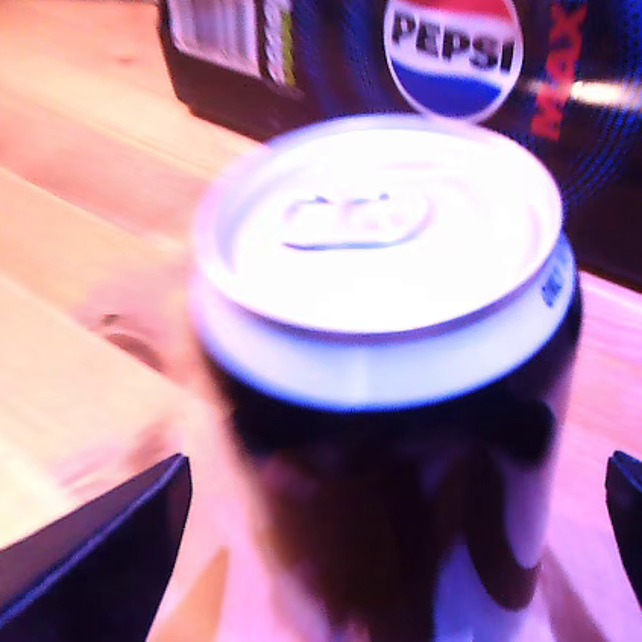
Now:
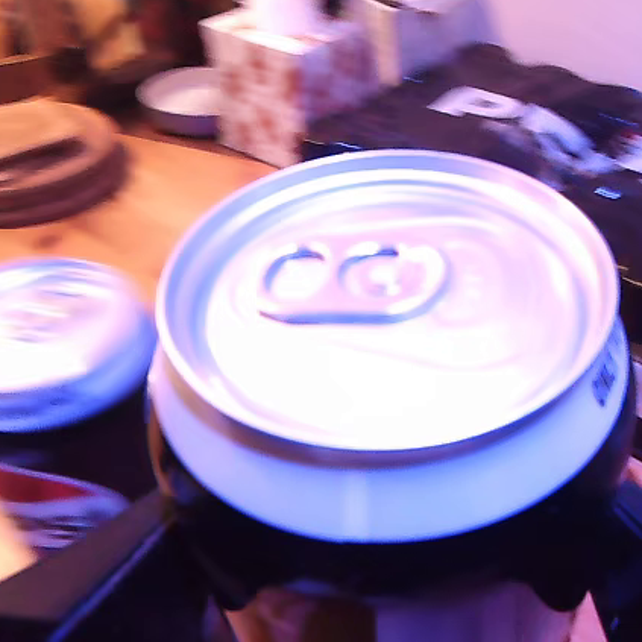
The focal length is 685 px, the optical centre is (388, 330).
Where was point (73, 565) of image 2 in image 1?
on the gripper
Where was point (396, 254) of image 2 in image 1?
moved
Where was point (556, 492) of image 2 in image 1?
on the gripper
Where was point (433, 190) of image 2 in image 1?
moved
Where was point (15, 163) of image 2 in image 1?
out of view
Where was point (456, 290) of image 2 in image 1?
moved
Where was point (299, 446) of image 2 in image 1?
moved
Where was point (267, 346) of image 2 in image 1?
moved
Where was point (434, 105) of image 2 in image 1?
out of view
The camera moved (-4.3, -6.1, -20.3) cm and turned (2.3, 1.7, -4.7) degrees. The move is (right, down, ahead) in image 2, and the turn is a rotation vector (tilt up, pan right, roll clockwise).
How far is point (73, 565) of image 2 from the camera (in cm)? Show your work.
Same point in image 1: it moves with the camera, so can't triangulate
Depth by eye ~ 8.8 cm
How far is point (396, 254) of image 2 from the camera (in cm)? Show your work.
Same point in image 1: it moved, so can't triangulate
Depth by eye ~ 8.5 cm
